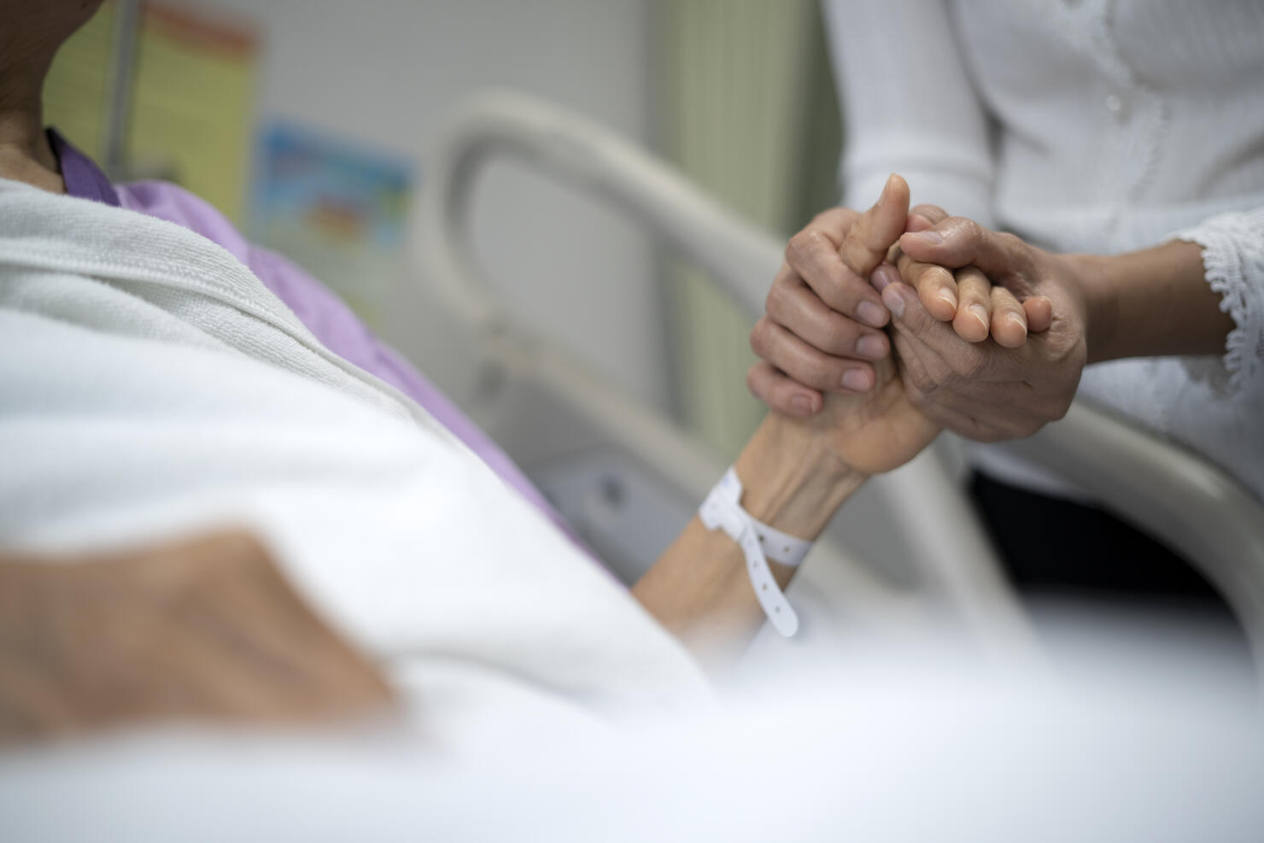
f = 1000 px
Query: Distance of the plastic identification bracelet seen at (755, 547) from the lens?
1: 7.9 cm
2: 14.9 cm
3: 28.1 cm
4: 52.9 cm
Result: 4
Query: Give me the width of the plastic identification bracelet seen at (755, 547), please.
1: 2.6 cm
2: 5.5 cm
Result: 1
